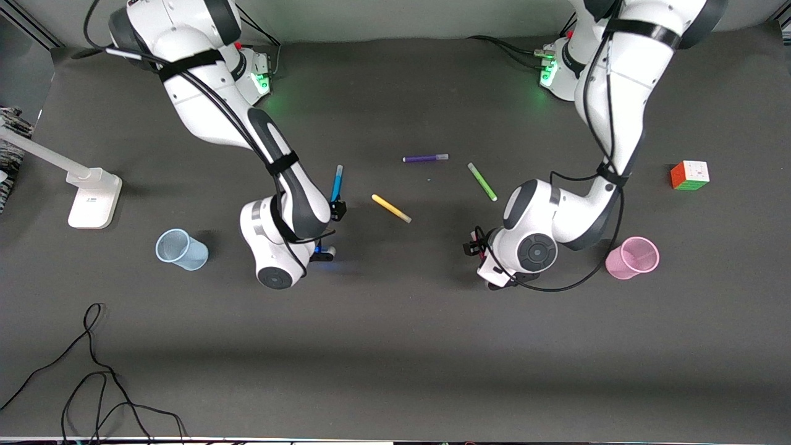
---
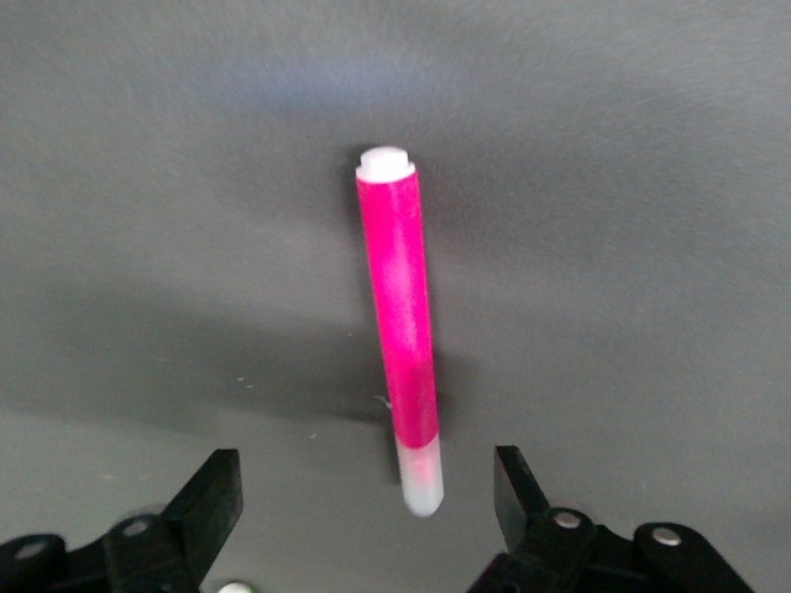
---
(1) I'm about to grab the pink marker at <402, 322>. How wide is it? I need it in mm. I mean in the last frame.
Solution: roughly 17 millimetres
